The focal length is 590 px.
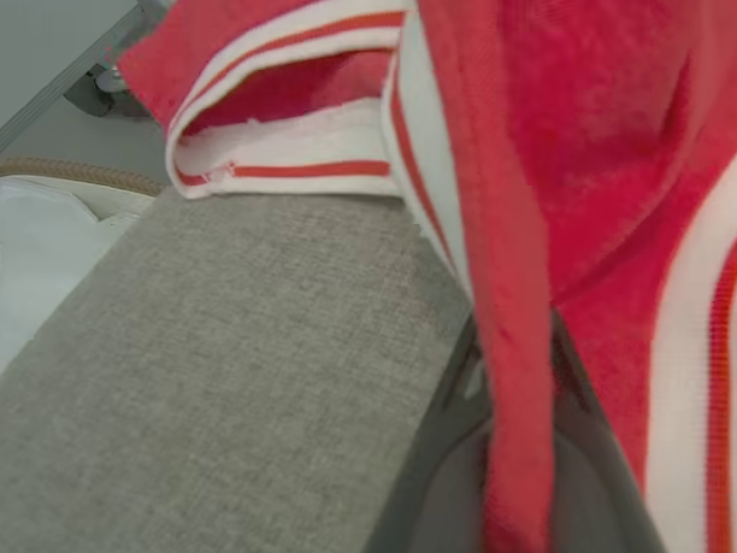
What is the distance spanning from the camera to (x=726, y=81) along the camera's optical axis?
11.2cm

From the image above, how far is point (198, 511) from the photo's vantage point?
0.116 m

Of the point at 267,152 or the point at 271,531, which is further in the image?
the point at 267,152

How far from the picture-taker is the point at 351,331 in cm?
12.9

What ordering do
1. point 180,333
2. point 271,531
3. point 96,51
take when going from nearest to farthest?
point 271,531, point 180,333, point 96,51

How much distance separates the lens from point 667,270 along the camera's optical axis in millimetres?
107

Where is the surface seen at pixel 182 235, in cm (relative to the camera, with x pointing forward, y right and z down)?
(16.5, -4.7, -1.1)

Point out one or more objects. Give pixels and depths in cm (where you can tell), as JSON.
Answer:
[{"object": "white cloth", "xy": [1, 288]}, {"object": "grey bench", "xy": [147, 443], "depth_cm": 12.8}, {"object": "garment", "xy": [591, 94]}]

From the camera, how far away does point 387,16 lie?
5.58 inches

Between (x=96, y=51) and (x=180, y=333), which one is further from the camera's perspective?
(x=96, y=51)

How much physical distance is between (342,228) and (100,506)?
0.076m

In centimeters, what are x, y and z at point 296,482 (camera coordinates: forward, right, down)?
(11.3, -1.3, 3.8)

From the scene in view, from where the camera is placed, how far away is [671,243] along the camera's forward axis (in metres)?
0.109

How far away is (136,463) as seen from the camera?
126 millimetres

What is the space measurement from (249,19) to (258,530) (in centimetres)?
13.0

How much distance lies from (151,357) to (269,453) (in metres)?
0.040

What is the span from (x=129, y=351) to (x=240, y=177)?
0.053 meters

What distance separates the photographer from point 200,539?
11.3 cm
